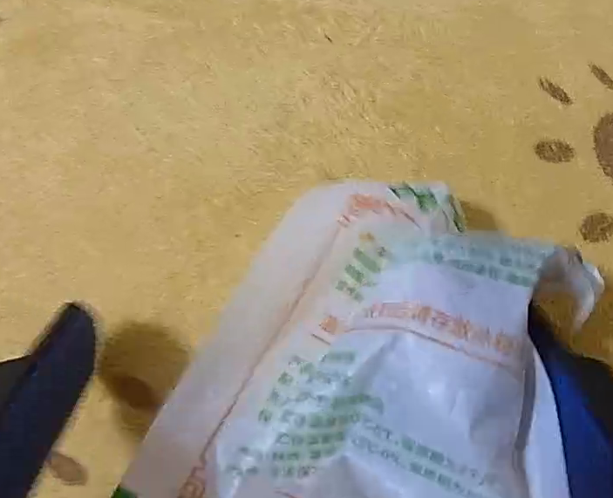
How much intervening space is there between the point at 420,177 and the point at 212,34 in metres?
0.087

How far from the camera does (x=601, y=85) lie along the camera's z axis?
0.534 ft

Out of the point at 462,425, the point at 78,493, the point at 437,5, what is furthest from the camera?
the point at 437,5

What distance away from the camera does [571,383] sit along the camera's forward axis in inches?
3.31

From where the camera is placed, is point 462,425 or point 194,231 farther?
point 194,231

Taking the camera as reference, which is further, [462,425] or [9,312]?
[9,312]

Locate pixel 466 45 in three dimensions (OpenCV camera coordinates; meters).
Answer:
(0.056, -0.068, 0.169)

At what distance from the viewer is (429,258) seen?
0.099 metres

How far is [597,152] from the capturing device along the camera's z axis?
0.494 ft

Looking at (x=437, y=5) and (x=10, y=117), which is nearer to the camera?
(x=10, y=117)

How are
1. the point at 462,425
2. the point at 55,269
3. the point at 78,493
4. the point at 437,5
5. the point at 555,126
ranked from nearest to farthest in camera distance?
the point at 462,425 < the point at 78,493 < the point at 55,269 < the point at 555,126 < the point at 437,5

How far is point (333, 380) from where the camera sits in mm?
90

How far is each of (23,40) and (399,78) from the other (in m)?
0.140

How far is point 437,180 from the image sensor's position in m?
0.146

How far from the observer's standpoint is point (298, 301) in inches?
3.91

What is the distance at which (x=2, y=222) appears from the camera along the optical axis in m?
0.138

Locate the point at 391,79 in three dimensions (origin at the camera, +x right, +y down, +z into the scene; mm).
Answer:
(27, -53, 162)

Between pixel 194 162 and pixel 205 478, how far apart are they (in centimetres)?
8.8

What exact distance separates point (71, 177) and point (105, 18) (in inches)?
2.79

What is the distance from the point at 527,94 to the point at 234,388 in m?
0.130

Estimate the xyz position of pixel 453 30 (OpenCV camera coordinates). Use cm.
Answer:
(5.3, -7.5, 17.2)

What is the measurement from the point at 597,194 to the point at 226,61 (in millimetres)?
125

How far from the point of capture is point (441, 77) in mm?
162
